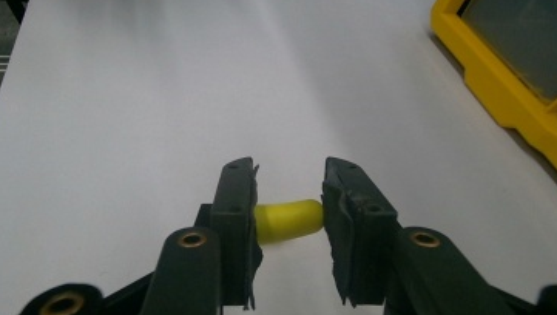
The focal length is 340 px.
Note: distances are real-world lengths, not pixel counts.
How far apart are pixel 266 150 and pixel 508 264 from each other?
0.472 feet

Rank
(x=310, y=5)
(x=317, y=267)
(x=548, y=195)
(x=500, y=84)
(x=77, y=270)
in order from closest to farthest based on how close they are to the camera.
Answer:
(x=77, y=270), (x=317, y=267), (x=548, y=195), (x=500, y=84), (x=310, y=5)

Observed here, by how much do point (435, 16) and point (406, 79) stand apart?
0.083 m

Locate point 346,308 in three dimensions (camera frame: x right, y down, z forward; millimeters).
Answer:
(30, 68, 151)

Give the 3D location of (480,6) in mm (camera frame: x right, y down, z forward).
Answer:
(161, -120, 276)

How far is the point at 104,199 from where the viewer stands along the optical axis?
158 millimetres

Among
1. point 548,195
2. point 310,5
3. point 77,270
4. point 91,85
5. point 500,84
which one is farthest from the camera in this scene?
point 310,5

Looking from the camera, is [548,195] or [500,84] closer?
[548,195]

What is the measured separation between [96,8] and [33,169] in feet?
0.480

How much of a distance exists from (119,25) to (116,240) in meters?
0.168

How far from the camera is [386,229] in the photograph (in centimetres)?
7.4

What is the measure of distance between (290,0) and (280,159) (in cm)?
18.5

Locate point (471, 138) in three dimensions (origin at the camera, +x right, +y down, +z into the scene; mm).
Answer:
(135, -13, 242)

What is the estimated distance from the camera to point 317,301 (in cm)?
15.0

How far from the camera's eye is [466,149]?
234 mm

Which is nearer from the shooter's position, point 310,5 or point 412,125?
point 412,125

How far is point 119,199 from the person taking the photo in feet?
0.522

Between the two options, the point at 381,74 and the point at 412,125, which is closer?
the point at 412,125

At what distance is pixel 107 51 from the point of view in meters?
0.220

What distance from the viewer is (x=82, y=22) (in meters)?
0.233

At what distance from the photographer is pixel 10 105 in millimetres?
178

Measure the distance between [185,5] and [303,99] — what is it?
0.434 feet

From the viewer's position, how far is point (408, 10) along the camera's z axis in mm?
346
